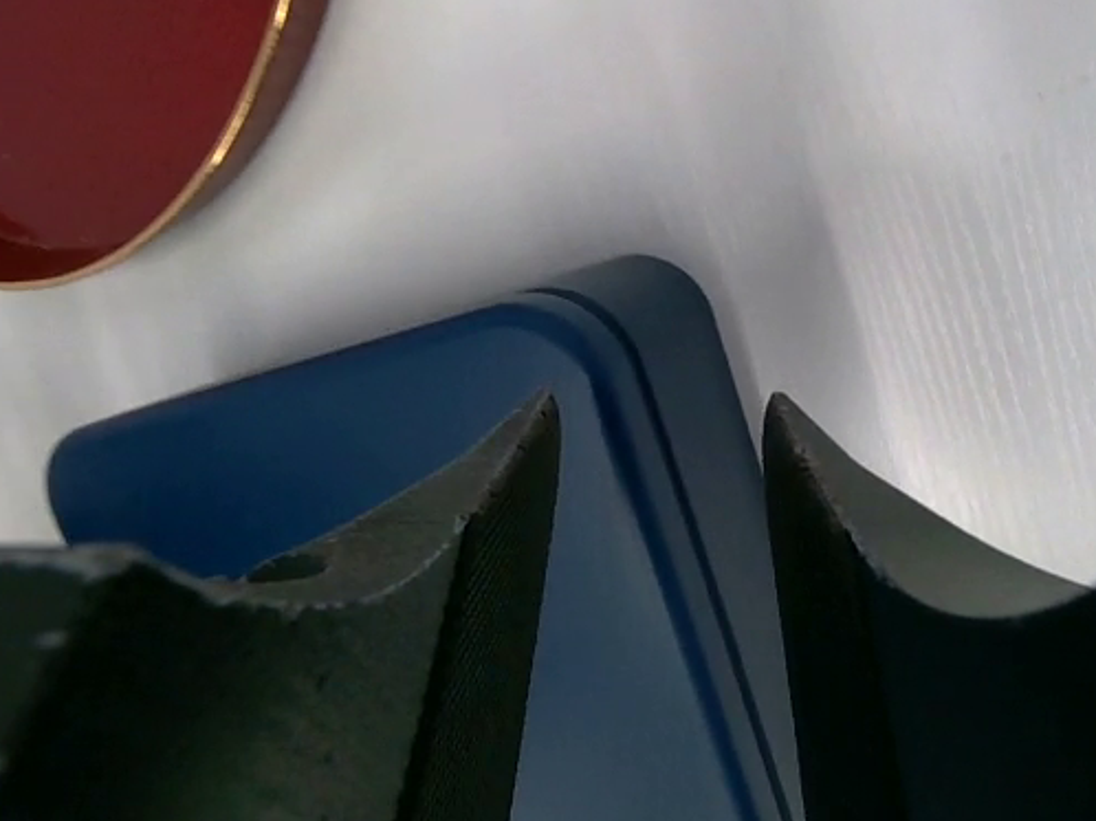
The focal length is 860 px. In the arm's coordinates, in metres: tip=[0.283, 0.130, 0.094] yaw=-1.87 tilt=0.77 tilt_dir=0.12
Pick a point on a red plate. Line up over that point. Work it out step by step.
Red plate: pixel (139, 49)
Spot straight below the gripper: (776, 329)
Error right in the picture ~ -0.209 m
Error up in the picture ~ 0.076 m
Picture right, in the arm's axes = (cos(yaw), sin(yaw)) = (cos(-1.87), sin(-1.87)) = (-0.295, -0.956)
Picture up, in the arm's axes = (-sin(yaw), cos(yaw)) = (0.956, -0.295)
Move = error right * picture right + error up * picture up = -0.209 * (-0.295, -0.956) + 0.076 * (0.956, -0.295) = (0.134, 0.177) m
Goal = tip + move = (0.283, 0.130) + (0.134, 0.177) = (0.417, 0.307) m
Distance to move = sqrt(0.134**2 + 0.177**2) = 0.222 m
Already lined up (within 0.02 m)? 0.222 >= 0.02, so no
